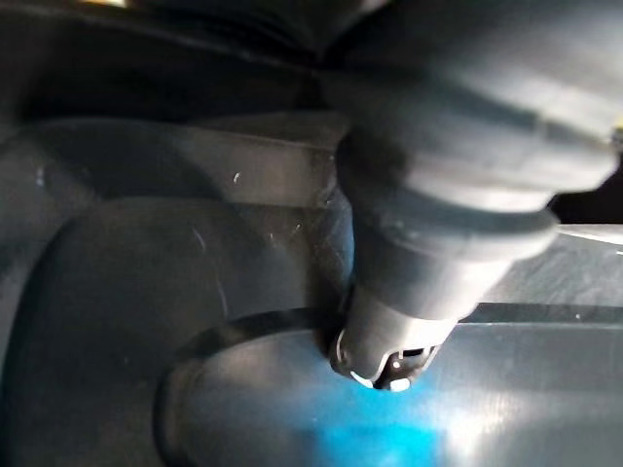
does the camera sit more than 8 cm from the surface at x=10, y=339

Yes

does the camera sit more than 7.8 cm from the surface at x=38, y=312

Yes

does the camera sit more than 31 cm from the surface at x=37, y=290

No

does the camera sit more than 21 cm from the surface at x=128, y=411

No

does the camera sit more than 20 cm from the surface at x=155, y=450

No

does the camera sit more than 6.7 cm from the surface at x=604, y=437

Yes

